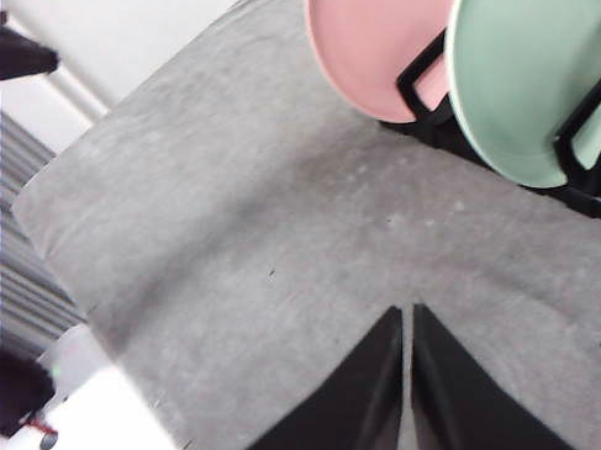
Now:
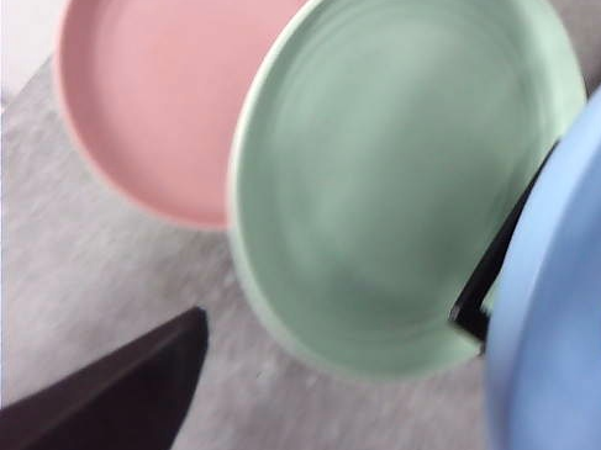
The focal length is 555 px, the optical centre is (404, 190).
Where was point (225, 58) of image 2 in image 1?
[385, 10]
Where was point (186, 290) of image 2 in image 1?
[325, 182]
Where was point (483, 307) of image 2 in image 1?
[568, 140]
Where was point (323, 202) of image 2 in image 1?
[479, 58]
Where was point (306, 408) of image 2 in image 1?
[427, 240]
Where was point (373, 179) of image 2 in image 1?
[505, 54]
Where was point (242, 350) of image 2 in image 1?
[373, 213]
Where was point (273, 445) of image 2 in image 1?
[402, 263]
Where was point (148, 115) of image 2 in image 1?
[336, 36]
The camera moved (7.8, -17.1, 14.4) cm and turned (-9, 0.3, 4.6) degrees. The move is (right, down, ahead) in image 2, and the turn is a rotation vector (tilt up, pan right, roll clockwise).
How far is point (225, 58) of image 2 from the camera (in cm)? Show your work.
In image 1: (385, 10)
Lens distortion: small
Without the rotation = (385, 10) rotated by (9, -0.3, -4.6) degrees = (362, -90)
Parallax in y = -90 - 58 = -148 px
Pixels from centre = -90 - 190 = -280 px
Depth = (focal length * move down - pixels from centre * move ahead) / parallax = (555 * (-17.1) - (-280) * 14.4) / (-148) = (-9490.5 - (-4032)) / (-148) = -5458.5 / (-148) = 36.9 cm
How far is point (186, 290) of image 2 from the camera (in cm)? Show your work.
In image 1: (325, 182)
Lens distortion: small
Without the rotation = (325, 182) rotated by (9, -0.3, -4.6) degrees = (317, 101)
Parallax in y = 101 - 290 = -189 px
Pixels from centre = 101 - 190 = -89 px
Depth = (focal length * move down - pixels from centre * move ahead) / parallax = (555 * (-17.1) - (-89) * 14.4) / (-189) = (-9490.5 - (-1281.6)) / (-189) = -8208.9 / (-189) = 43.4 cm
